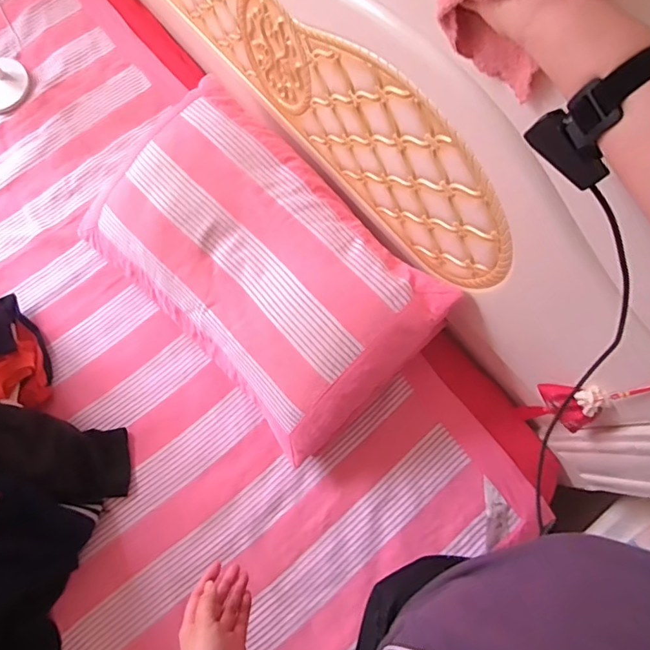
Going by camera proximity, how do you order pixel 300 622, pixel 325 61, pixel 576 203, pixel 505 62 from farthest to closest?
1. pixel 300 622
2. pixel 325 61
3. pixel 576 203
4. pixel 505 62

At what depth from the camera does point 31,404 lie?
891mm

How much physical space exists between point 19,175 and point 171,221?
47.5cm

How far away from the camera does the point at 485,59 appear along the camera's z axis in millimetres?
475

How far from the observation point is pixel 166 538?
917 mm

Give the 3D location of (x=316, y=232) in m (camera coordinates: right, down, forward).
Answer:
(-0.018, -0.159, 0.814)

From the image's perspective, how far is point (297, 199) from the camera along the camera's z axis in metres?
0.84

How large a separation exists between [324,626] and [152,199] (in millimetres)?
824

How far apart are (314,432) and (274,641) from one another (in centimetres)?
37.0

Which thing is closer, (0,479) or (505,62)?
(505,62)

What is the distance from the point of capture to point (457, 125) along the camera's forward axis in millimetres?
567

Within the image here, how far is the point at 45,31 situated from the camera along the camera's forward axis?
1.09 meters

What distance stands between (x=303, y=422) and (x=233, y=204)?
1.335 feet

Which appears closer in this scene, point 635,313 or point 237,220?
point 635,313

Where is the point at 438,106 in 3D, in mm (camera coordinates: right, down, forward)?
(131, -258, 568)

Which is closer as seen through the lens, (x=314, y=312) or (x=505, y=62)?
(x=505, y=62)

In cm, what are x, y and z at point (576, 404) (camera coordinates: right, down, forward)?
(33.9, 10.7, 69.5)

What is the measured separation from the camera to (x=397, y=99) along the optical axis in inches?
24.21

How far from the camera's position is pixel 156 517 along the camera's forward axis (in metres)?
0.91

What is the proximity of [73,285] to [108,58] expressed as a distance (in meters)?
0.57

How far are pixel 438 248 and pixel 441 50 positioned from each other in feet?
1.07

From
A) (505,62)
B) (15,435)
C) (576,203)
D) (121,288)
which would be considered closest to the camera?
(505,62)

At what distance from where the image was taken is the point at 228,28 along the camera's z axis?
0.84 meters
